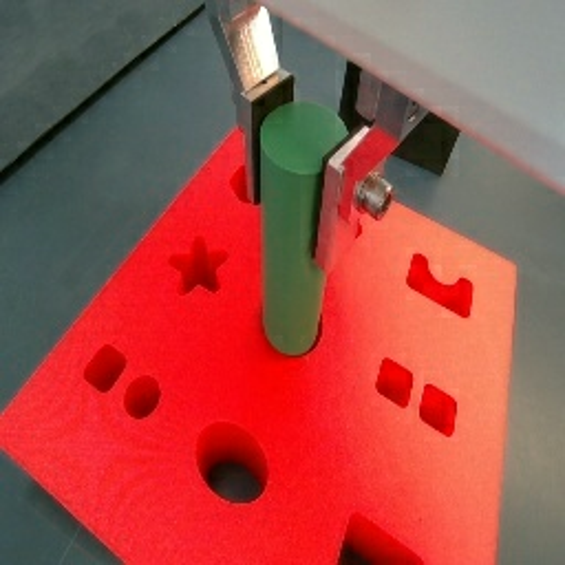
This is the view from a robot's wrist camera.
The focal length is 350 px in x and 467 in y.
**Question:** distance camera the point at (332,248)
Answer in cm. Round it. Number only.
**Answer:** 13

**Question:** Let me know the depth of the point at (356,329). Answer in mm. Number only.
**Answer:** 203

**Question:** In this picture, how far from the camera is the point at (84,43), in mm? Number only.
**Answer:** 368

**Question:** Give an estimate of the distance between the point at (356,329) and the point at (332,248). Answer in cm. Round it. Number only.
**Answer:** 9

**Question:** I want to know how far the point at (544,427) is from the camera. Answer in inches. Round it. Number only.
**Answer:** 9

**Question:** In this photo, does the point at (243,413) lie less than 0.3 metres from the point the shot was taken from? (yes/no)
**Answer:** Yes.

